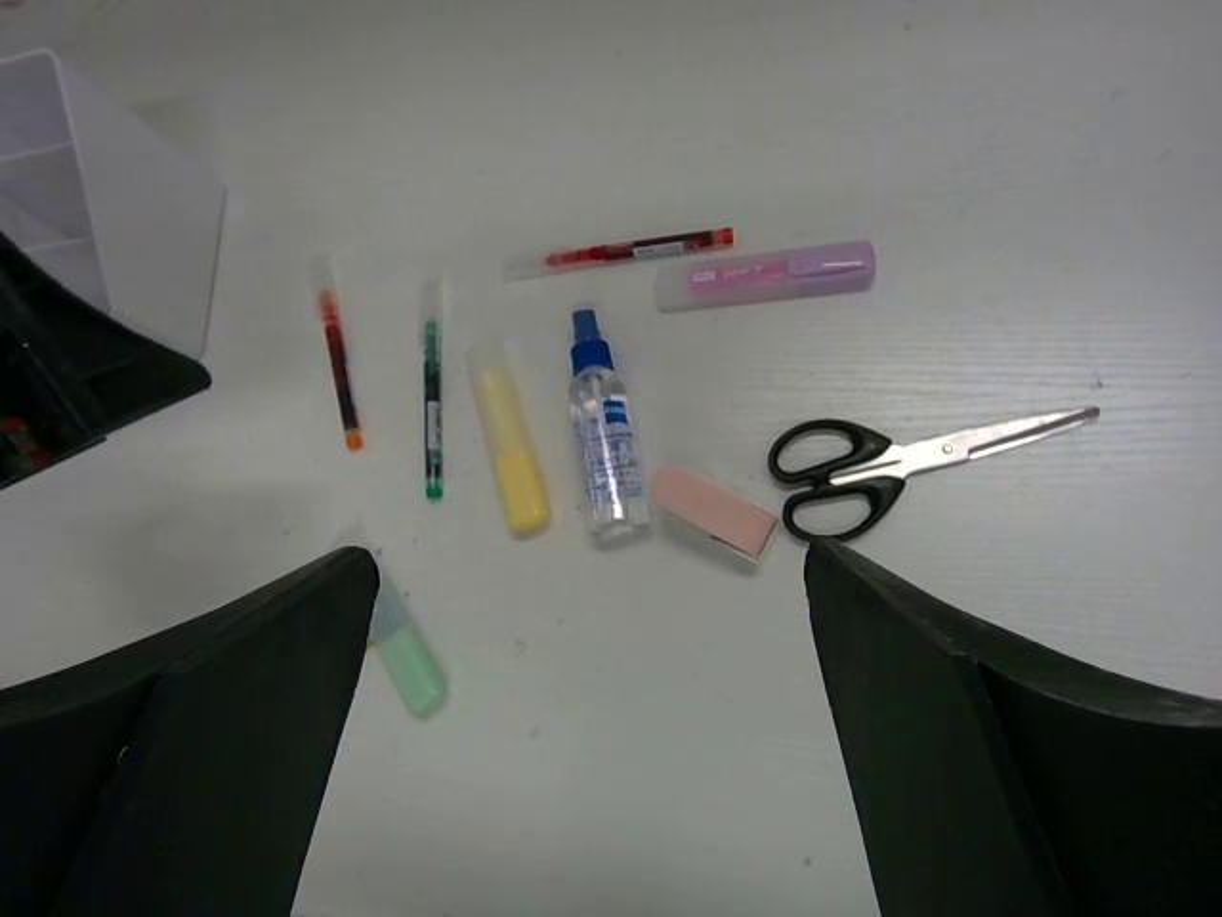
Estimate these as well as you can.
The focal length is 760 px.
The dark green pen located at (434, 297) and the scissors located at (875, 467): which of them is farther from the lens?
The dark green pen
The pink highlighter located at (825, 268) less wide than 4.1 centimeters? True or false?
True
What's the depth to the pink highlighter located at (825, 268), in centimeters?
40.0 centimeters
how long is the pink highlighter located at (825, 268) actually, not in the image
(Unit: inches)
4.8 inches
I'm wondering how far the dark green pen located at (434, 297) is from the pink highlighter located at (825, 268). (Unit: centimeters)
24.1 centimeters
